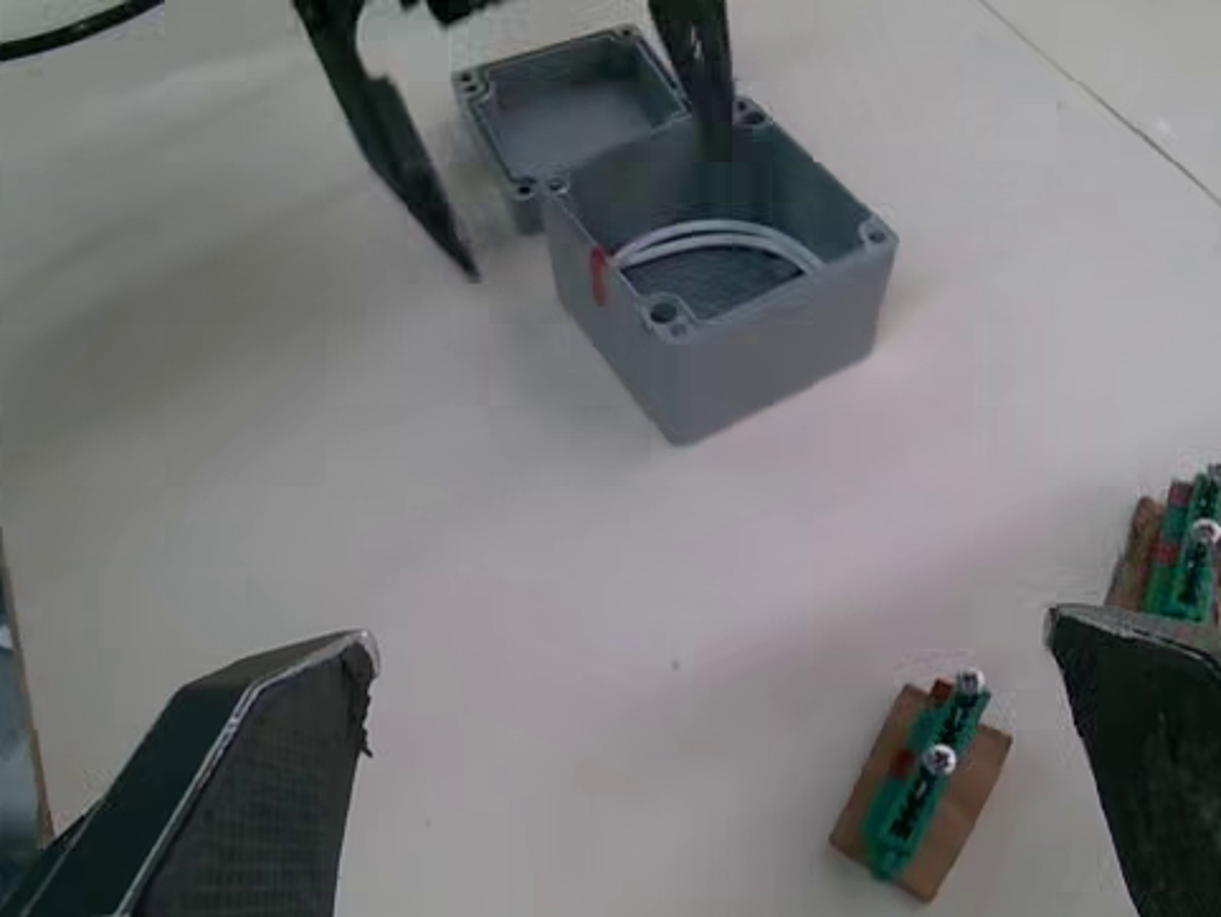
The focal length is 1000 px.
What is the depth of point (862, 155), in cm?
33.7
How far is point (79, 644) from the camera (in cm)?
26.1
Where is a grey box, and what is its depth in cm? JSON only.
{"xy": [715, 330], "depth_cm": 24.7}
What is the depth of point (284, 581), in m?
0.27
